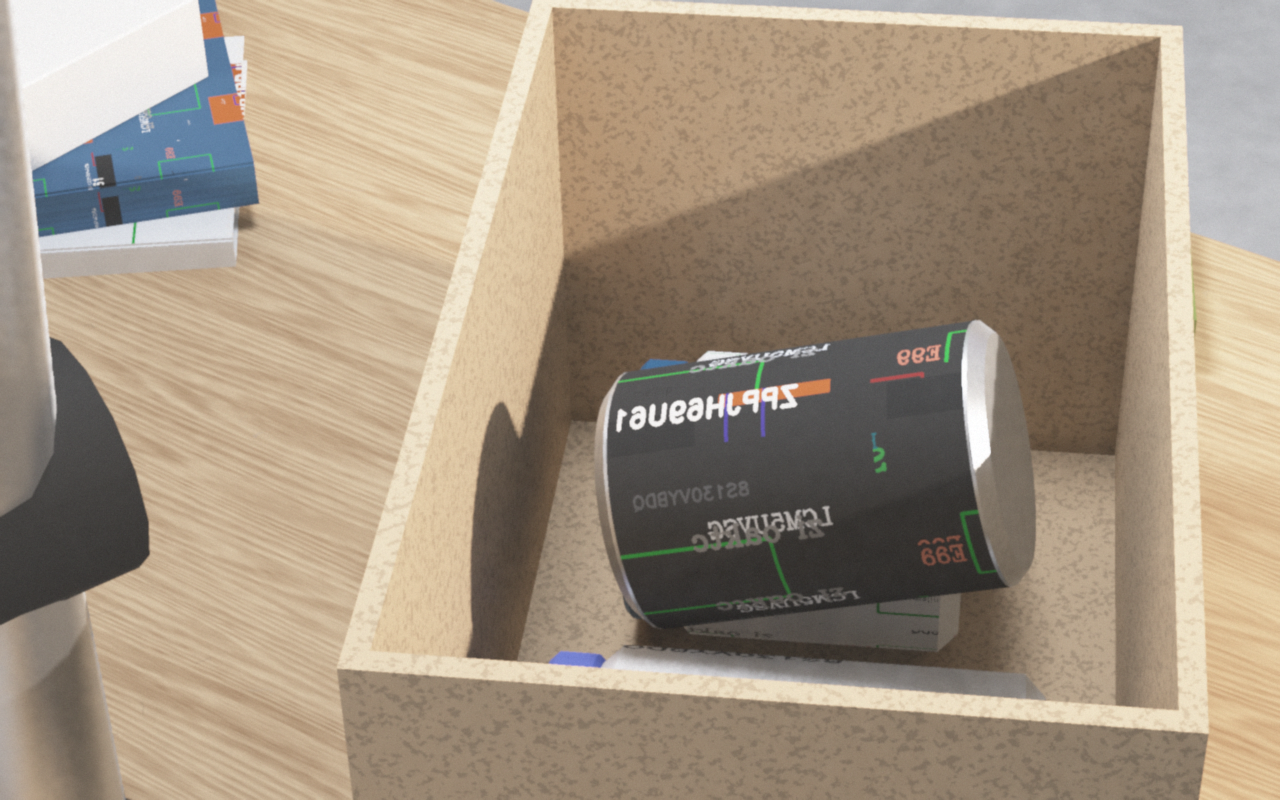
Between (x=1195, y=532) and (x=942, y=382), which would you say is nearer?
(x=1195, y=532)

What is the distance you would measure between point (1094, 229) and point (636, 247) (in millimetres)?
149

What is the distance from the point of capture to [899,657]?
2.961 ft

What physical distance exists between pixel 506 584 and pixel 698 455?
0.387ft

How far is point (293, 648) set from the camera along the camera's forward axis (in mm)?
916

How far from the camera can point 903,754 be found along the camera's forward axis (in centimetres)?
66.1

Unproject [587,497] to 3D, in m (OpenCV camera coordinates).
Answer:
(-0.018, 0.033, 0.965)

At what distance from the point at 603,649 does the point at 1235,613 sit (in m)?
0.203

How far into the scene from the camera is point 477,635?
2.705 feet

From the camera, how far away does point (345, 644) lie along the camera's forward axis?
673 millimetres

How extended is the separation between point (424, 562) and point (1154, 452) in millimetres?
204

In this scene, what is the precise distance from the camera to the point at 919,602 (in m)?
0.856

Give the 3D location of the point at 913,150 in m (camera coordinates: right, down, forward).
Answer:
(0.087, -0.079, 0.908)

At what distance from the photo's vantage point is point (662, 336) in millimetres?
968

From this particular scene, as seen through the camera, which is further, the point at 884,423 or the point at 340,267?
the point at 340,267

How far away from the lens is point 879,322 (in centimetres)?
95.2

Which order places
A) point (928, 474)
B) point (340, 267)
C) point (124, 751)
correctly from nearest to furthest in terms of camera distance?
point (928, 474) < point (124, 751) < point (340, 267)
